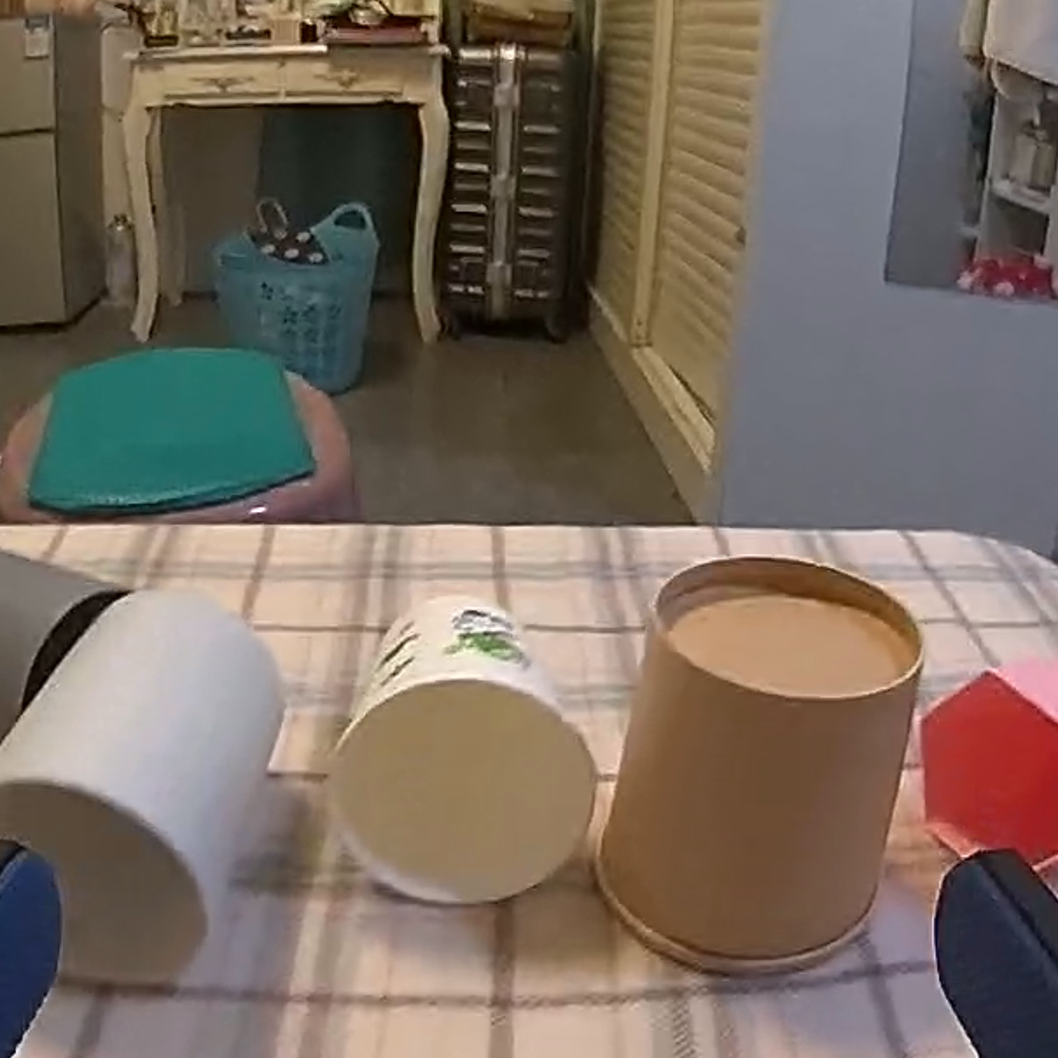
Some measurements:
After a left-right mirror of this image, would the brown paper cup at pixel (x=780, y=674) sit in the right or left half? Answer in JSON. -> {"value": "left"}
If a tool sweeps the brown paper cup at pixel (x=780, y=674) leftward in the camera image, does the brown paper cup at pixel (x=780, y=674) get closer to the white printed paper cup at pixel (x=460, y=775)? Answer in JSON. -> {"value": "yes"}
